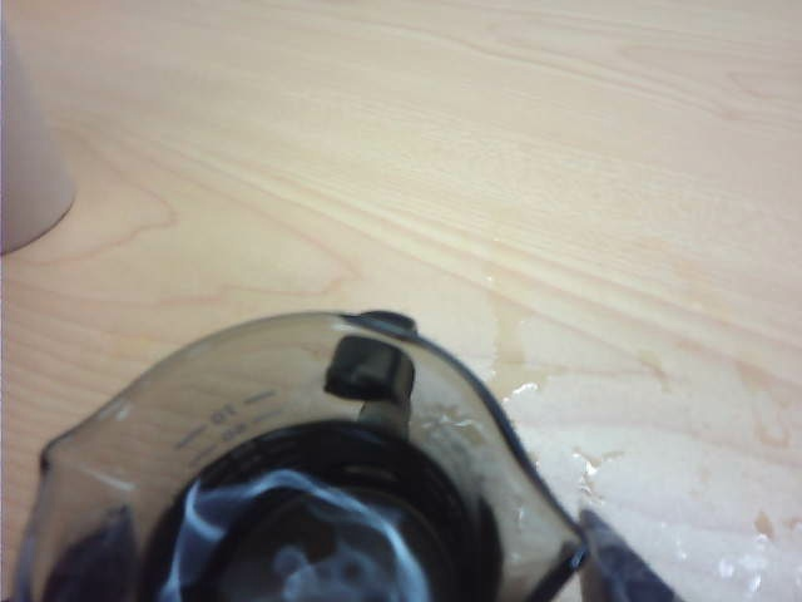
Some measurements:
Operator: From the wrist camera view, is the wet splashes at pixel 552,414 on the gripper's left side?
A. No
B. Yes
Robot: A.
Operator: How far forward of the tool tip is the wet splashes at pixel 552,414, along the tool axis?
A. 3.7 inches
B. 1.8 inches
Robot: B.
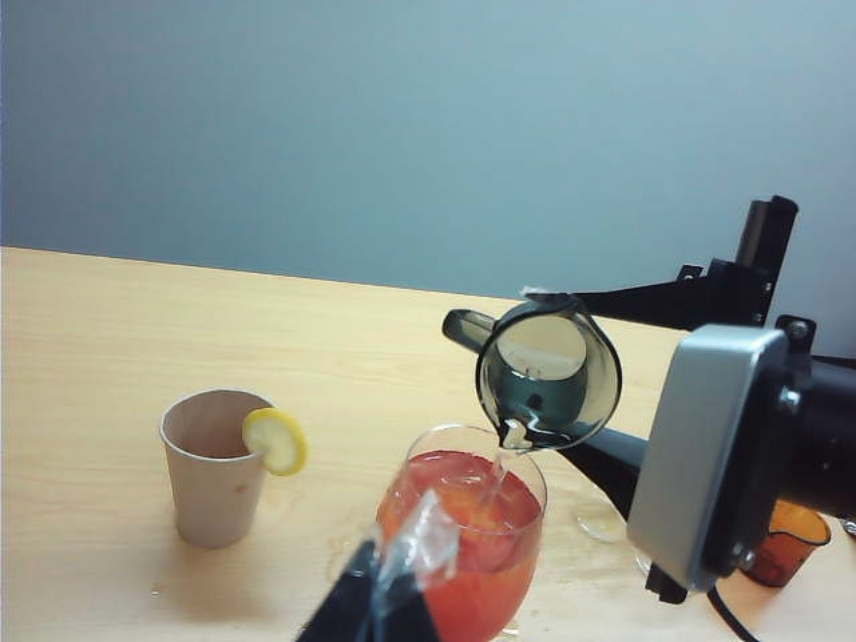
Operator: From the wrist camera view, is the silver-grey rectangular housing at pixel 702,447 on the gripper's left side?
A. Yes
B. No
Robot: B.
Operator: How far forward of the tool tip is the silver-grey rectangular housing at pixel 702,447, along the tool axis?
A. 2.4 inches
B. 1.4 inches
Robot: A.
